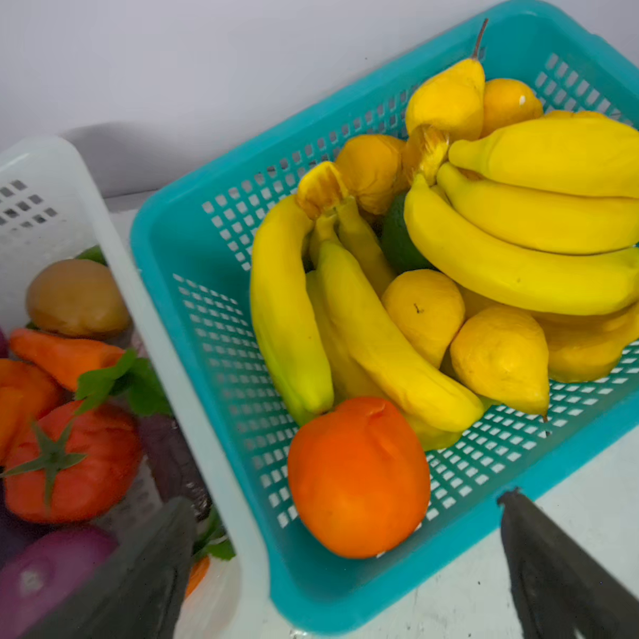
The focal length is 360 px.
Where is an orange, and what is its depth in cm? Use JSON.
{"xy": [356, 470], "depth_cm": 17.0}
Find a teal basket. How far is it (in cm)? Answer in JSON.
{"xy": [163, 232], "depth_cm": 24.4}
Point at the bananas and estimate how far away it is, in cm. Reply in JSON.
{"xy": [527, 221], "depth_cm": 19.0}
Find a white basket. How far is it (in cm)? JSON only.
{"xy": [2, 182], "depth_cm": 26.9}
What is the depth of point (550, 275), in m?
0.19
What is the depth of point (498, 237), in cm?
19.6
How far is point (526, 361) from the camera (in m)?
0.20
